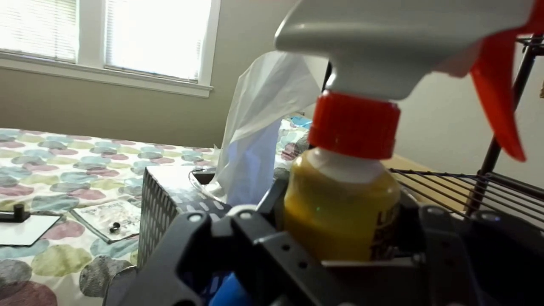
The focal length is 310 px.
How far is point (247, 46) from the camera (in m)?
2.888
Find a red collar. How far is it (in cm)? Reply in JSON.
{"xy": [353, 125], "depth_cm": 11.5}
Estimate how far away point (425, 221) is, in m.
0.123
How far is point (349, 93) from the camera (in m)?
0.118
